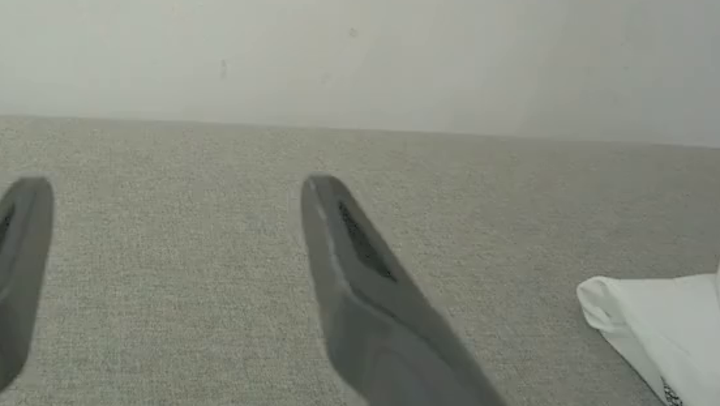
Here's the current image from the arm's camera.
The actual distance between pixel (573, 396) and pixel (215, 280) is close to 16.1 cm.
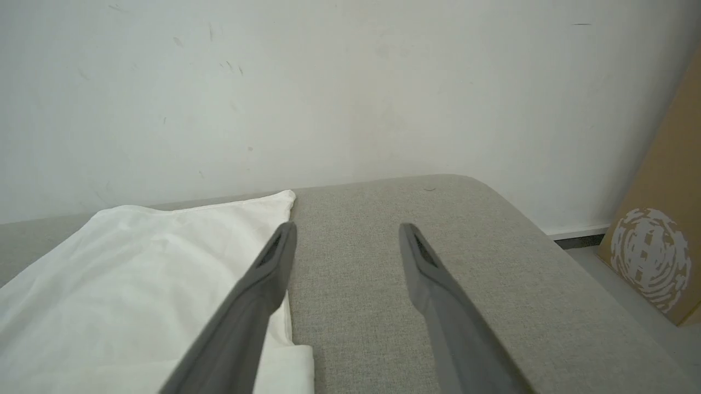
The actual distance between pixel (567, 225) and pixel (455, 97) is close to 52.8 cm.
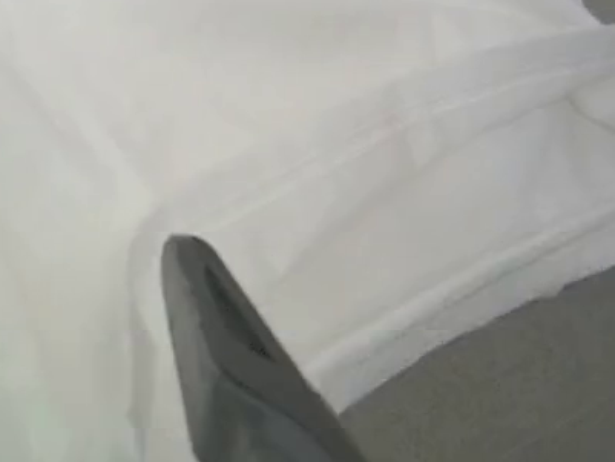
The actual distance between pixel (591, 238) and the garment at (143, 48) is close to 16.4 cm.
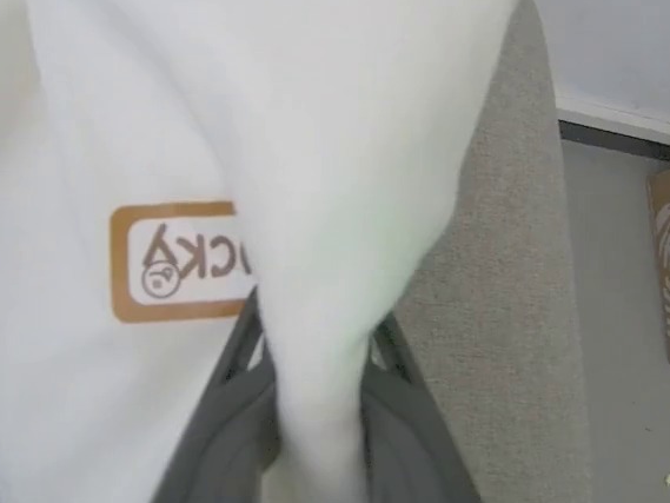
The actual distance between pixel (625, 253) and pixel (652, 12) is close to 32.1 cm.
